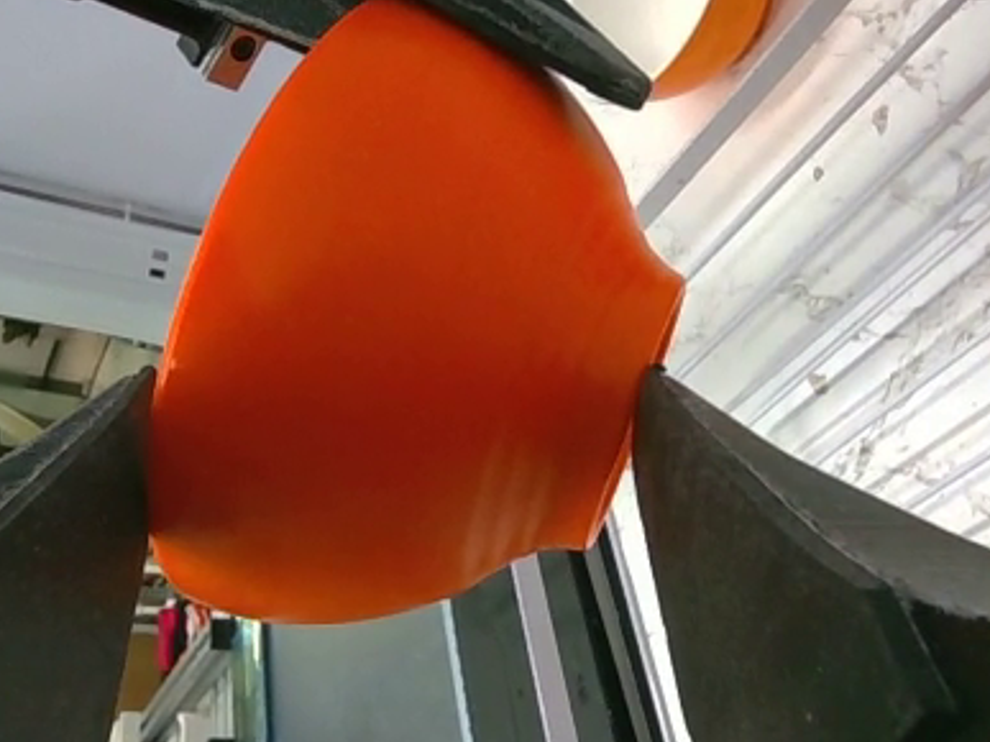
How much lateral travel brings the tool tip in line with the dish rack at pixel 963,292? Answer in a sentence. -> The horizontal offset in the image from the tool tip to the dish rack at pixel 963,292 is 7 inches to the right.
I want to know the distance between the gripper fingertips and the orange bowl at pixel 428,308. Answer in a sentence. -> Distance from the claw tips to the orange bowl at pixel 428,308 is estimated at 1 inch.
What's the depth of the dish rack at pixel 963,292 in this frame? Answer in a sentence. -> The depth of the dish rack at pixel 963,292 is 13 inches.
